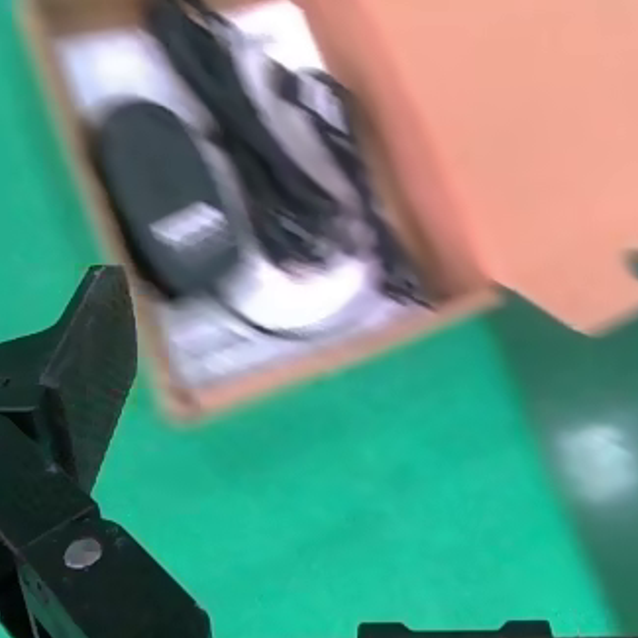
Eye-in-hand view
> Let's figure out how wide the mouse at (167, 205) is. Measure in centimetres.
roughly 6 centimetres
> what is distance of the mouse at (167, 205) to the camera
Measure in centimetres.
44 centimetres or so.
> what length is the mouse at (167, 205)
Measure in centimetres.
Maybe 11 centimetres.
